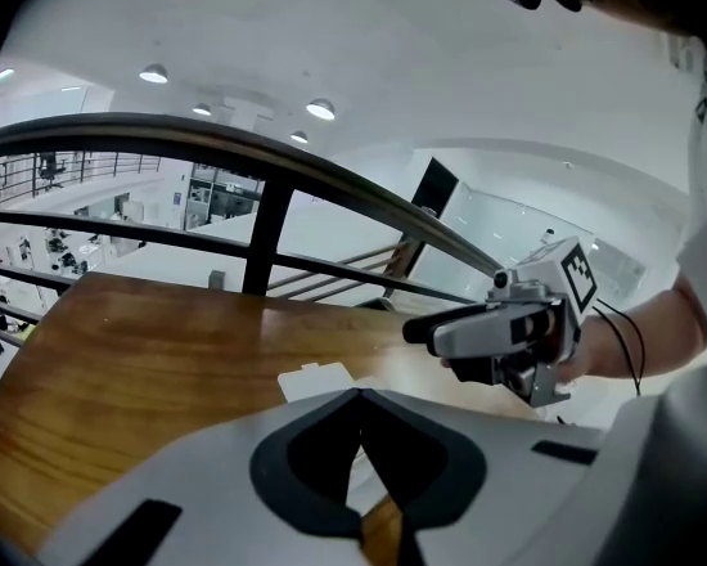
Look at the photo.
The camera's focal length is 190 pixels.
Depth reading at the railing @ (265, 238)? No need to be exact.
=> about 40 cm
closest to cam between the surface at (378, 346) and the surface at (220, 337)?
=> the surface at (220, 337)
